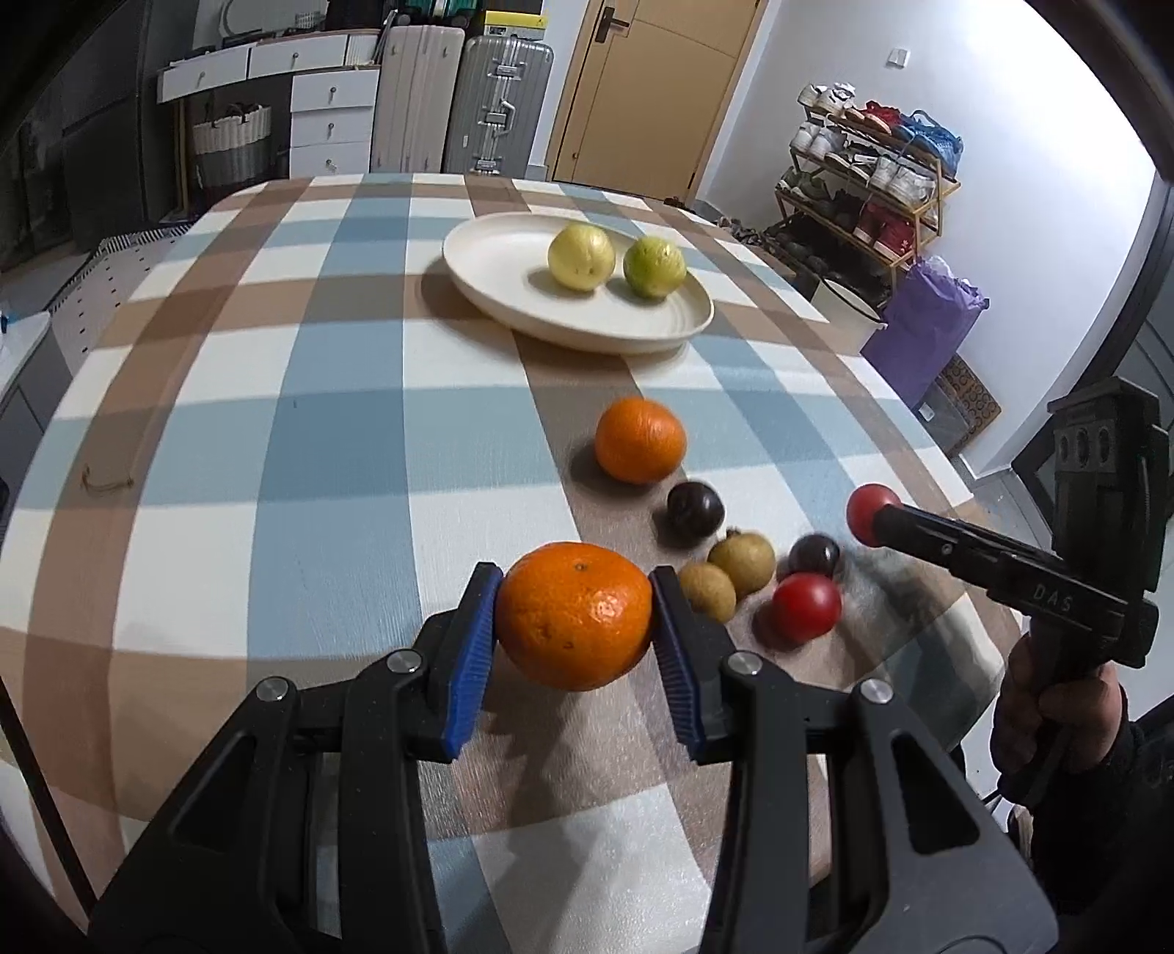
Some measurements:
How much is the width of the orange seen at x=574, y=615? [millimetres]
38 millimetres

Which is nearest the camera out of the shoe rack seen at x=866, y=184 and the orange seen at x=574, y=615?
The orange

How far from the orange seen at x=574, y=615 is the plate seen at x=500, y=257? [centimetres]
29.8 centimetres

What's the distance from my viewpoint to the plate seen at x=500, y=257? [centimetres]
32.0 centimetres

